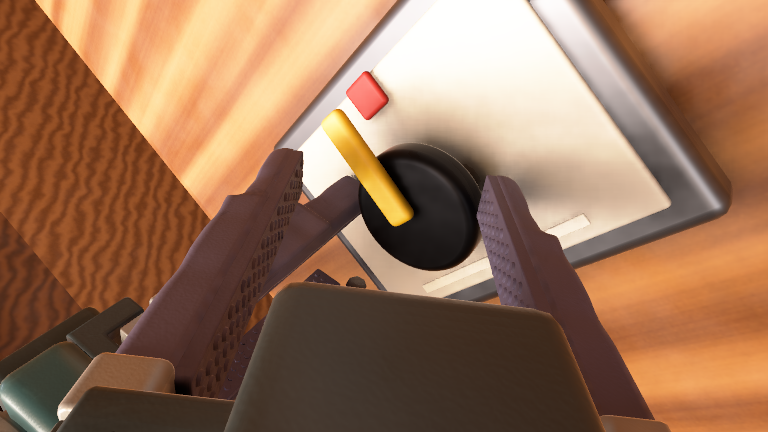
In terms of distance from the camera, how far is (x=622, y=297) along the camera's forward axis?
21.0 centimetres

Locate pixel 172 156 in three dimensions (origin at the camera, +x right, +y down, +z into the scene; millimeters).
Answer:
(-161, -45, 360)

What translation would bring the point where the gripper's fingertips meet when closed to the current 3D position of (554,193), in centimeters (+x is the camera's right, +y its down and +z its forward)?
(6.0, 0.3, 0.7)

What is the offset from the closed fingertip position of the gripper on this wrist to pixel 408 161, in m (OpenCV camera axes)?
(0.006, -0.008, 0.004)

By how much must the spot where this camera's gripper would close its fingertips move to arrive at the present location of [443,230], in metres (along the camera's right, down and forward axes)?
(0.020, 0.017, 0.011)

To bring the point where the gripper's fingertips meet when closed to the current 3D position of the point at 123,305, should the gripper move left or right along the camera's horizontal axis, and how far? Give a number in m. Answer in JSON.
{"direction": "left", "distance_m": 0.084}

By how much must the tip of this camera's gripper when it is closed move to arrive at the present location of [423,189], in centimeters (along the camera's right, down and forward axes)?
(1.2, 0.2, 0.6)

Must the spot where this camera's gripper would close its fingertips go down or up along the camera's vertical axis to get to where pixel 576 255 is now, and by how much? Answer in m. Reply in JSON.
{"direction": "down", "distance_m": 0.027}

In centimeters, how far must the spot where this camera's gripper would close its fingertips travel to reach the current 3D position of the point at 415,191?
1.3

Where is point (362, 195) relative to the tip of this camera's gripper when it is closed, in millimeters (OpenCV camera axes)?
(-12, 3, 25)

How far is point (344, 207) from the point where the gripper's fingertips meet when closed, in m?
0.046

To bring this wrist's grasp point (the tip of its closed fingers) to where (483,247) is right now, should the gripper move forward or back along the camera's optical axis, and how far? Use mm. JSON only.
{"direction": "forward", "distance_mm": 37}

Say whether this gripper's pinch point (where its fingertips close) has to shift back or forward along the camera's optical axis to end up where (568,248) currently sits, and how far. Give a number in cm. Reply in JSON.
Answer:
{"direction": "forward", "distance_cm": 2.0}

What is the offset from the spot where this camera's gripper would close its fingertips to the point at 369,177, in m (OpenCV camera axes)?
(-0.008, -0.003, 0.009)

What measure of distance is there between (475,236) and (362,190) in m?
0.050

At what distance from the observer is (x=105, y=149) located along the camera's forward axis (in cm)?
132.5

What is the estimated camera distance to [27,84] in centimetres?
127.0

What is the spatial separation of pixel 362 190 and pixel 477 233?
0.163 feet

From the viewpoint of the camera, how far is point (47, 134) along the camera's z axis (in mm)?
1250

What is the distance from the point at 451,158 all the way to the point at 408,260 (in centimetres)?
4.9
